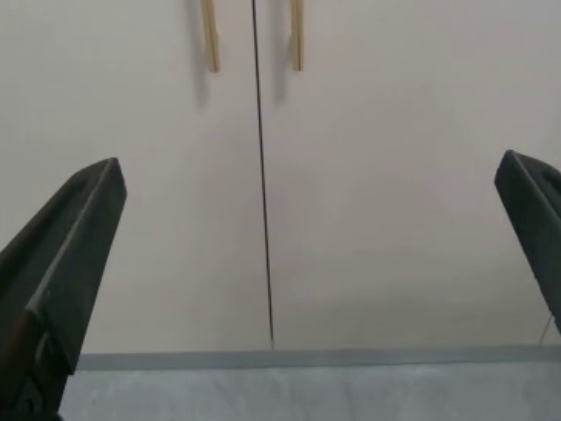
Prompt: closer one? the cupboard doors near (432, 142) / the surface at (432, 247)
Response: the cupboard doors near (432, 142)

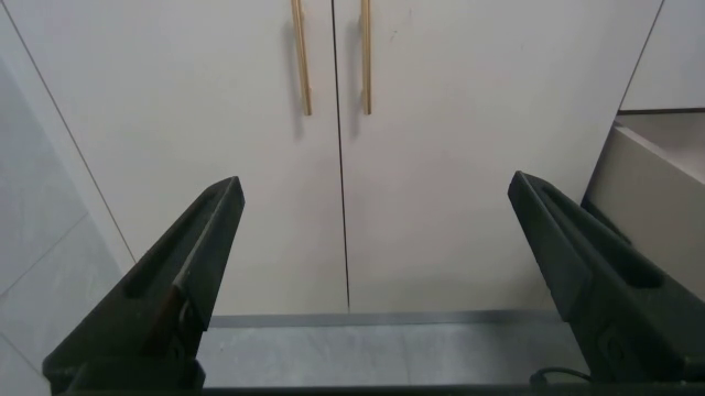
Prompt: closer one? the surface at (627, 330) / the cupboard doors near (442, 165)
Response: the surface at (627, 330)

